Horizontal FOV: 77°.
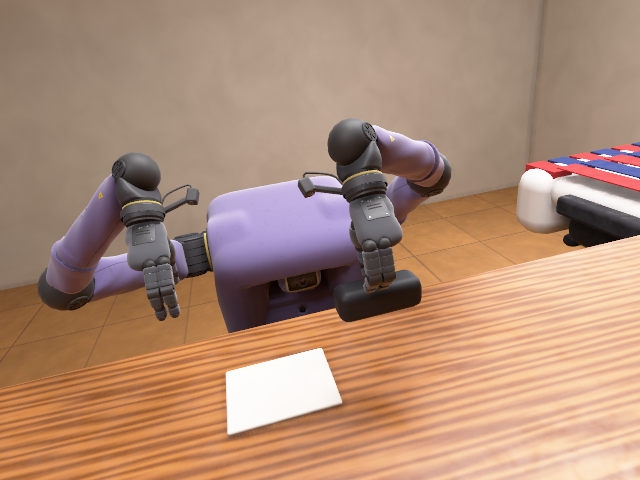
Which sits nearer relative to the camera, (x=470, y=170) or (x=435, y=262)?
(x=435, y=262)

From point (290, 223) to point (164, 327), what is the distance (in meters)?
1.869

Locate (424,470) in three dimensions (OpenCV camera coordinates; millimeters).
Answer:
(134, 296, 515)

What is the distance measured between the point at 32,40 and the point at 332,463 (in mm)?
3398

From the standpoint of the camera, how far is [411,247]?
3125 millimetres

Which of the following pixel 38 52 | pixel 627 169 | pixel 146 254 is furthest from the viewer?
pixel 38 52

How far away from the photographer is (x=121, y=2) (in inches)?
109.24

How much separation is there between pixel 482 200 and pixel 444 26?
1580 millimetres

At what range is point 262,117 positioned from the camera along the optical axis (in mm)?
3277

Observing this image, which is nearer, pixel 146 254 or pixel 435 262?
pixel 146 254

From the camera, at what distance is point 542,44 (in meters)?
3.557

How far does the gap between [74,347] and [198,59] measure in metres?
2.174

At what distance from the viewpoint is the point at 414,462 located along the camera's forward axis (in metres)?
0.526

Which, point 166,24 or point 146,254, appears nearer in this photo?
point 146,254

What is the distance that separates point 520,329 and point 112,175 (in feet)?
2.472

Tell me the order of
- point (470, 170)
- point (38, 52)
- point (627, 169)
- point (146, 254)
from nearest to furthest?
1. point (146, 254)
2. point (627, 169)
3. point (38, 52)
4. point (470, 170)

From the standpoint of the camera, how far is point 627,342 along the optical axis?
2.217 ft

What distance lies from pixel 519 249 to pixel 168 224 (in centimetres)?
279.6

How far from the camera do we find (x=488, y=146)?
3860mm

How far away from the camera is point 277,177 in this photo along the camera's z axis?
3493 millimetres

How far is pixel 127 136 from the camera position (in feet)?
10.163

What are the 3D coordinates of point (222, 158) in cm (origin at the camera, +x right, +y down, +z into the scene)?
(-81.0, -67.7, 332.5)

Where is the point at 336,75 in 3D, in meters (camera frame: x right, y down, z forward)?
(0.135, -1.351, 3.288)
